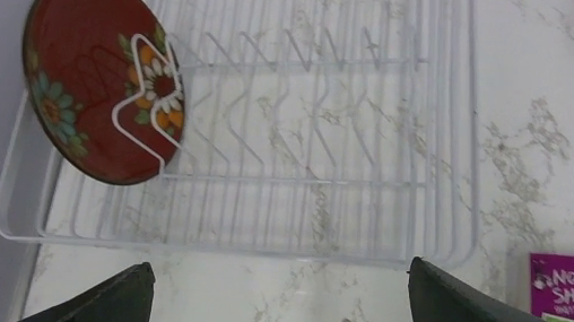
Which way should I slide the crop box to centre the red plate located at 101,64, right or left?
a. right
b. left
b
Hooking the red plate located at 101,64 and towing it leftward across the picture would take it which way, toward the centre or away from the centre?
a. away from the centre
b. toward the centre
a
